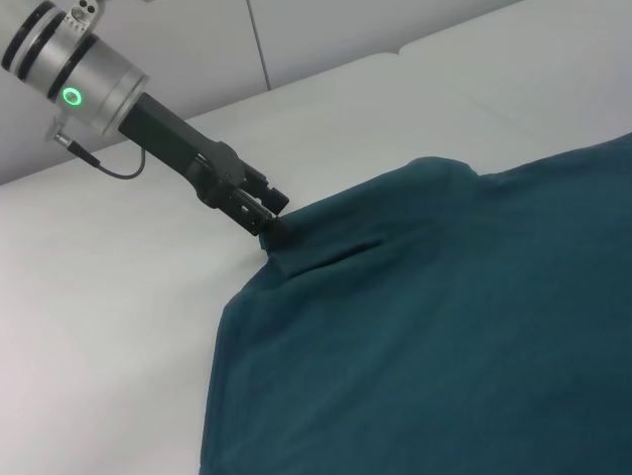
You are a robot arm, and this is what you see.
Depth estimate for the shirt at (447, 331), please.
From the lens, the shirt at (447, 331) is about 41 cm away.
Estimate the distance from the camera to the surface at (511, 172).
The camera is separated from the surface at (511, 172) by 53 cm.
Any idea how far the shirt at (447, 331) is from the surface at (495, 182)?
From the shirt at (447, 331) to the surface at (495, 182) it is 17 cm.
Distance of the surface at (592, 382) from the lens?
The distance between the lens and the surface at (592, 382) is 36 cm.
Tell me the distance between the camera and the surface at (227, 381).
The range from the camera to the surface at (227, 381) is 42 cm.
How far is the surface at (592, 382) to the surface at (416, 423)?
The surface at (592, 382) and the surface at (416, 423) are 11 cm apart.
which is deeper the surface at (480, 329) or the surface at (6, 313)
Between the surface at (480, 329) and the surface at (6, 313), the one lying at greater depth is the surface at (6, 313).
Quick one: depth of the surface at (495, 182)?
The camera sees the surface at (495, 182) at a depth of 52 cm.
